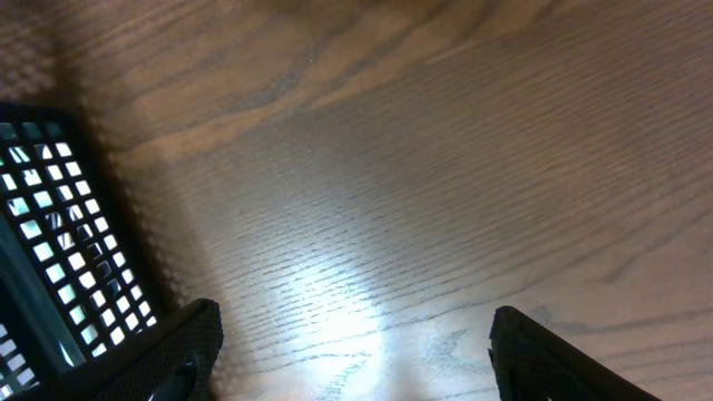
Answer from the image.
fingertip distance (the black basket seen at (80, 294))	174mm
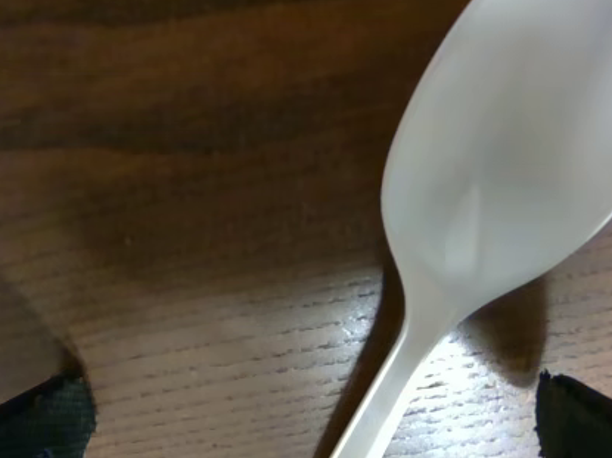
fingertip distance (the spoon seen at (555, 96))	70mm
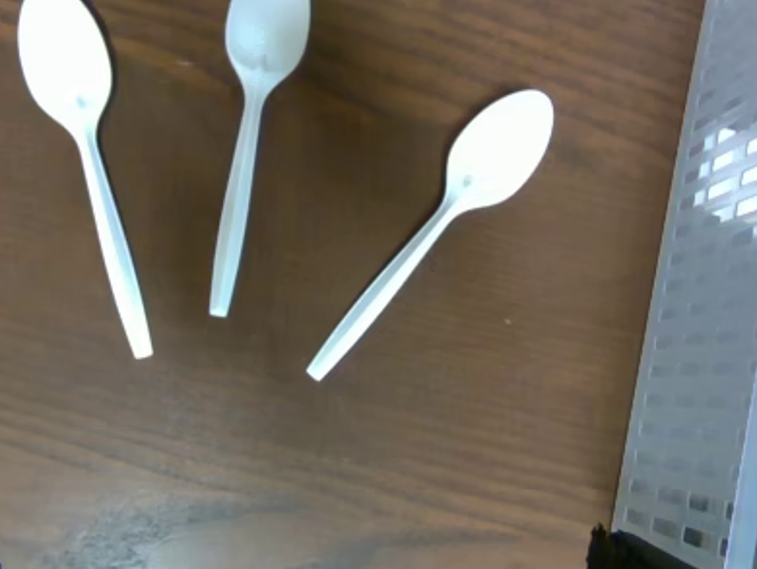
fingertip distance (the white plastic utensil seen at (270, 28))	262mm
